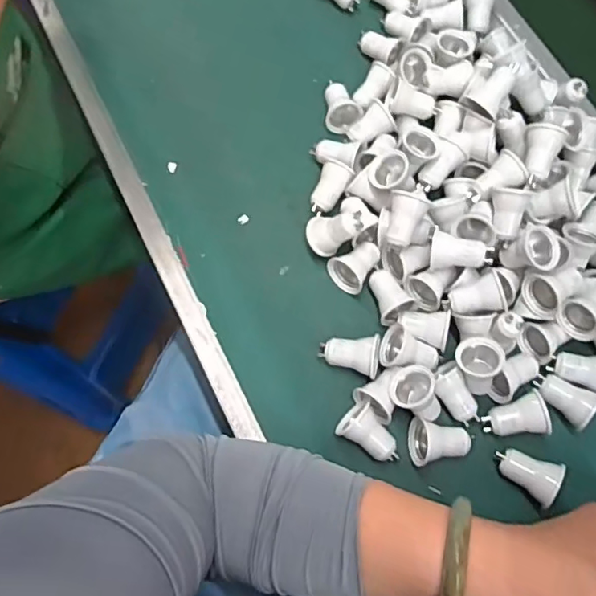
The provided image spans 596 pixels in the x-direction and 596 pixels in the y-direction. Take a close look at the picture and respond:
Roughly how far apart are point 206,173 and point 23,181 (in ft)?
0.577

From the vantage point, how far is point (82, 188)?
0.560 m

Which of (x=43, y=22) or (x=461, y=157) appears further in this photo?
(x=43, y=22)

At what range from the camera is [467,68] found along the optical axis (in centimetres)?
46.8

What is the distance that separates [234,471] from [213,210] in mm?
230

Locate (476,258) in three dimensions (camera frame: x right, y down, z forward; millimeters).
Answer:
(137, -31, 411)

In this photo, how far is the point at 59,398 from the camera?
3.063ft

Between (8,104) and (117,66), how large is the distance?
104 mm

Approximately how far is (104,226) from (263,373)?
266 millimetres

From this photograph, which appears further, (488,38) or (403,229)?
(488,38)

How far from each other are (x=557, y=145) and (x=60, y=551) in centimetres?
42.4

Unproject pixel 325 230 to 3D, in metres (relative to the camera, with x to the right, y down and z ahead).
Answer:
(0.023, -0.055, 0.443)

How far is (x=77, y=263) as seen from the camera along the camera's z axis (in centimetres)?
59.8

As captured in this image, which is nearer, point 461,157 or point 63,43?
point 461,157

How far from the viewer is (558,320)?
0.420 meters

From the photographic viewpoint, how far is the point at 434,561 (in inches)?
12.46

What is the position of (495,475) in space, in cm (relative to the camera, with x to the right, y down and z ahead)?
(14.9, 13.3, 40.9)

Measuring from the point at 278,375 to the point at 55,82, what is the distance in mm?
372

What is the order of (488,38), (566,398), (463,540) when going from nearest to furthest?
(463,540), (566,398), (488,38)

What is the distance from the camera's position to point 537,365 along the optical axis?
41.8cm

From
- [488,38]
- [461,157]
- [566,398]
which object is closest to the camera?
[566,398]

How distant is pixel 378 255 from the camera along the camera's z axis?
0.447m

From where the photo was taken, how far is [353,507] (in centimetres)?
33.6
